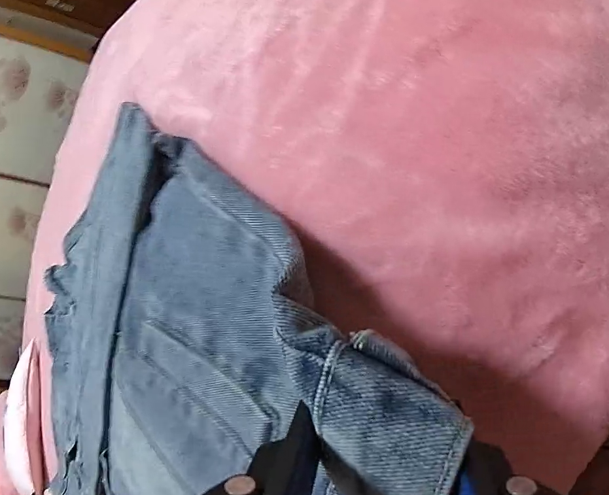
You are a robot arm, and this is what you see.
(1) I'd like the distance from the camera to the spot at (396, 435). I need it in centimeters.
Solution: 9.2
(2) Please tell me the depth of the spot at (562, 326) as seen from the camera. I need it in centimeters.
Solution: 10.3
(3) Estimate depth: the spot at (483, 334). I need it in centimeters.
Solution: 11.9
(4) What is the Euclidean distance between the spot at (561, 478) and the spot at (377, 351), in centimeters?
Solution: 7.6
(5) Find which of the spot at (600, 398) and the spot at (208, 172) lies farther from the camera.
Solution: spot at (208, 172)
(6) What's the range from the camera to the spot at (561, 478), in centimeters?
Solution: 9.2
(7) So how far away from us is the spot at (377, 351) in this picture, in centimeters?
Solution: 10.4
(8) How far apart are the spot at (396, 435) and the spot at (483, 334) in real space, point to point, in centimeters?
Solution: 4.9
